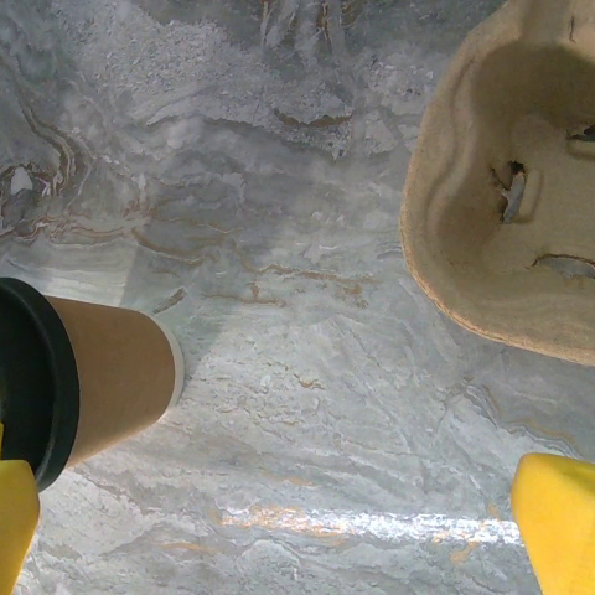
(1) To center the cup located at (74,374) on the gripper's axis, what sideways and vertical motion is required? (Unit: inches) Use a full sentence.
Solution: To center the cup located at (74,374) on the tool axis, the gripper moves 2.8 in left and 1.1 in down.
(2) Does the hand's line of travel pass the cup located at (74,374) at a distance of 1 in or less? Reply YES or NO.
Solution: NO
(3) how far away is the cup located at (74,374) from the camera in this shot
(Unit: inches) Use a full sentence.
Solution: As far as I can tell, the cup located at (74,374) is 6.9 in from the camera.
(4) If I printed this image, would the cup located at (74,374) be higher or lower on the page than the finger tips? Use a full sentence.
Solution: The cup located at (74,374) is higher in the image.
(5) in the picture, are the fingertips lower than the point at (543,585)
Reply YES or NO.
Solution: NO.
